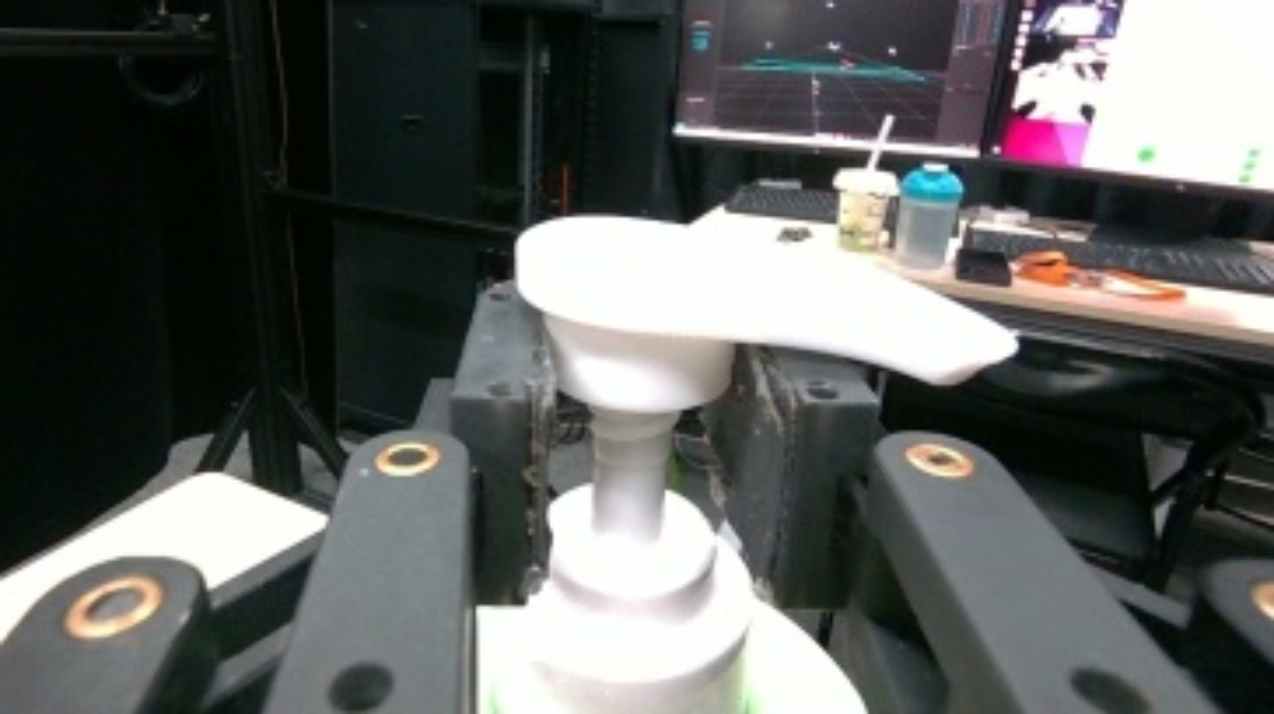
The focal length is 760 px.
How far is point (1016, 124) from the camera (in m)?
1.367
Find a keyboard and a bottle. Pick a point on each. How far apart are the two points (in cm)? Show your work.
Keyboard: pixel (1209, 264), depth ~ 115.4 cm
Bottle: pixel (929, 183), depth ~ 113.3 cm
Gap across the image ~ 45.7 cm
Depth gap = 115.4 - 113.3 = 2.1 cm
Distance = sqrt(gap across the image**2 + depth gap**2) = sqrt(45.7**2 + 2.1**2) = 45.7 cm
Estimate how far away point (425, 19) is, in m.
1.572
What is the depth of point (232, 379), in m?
1.720
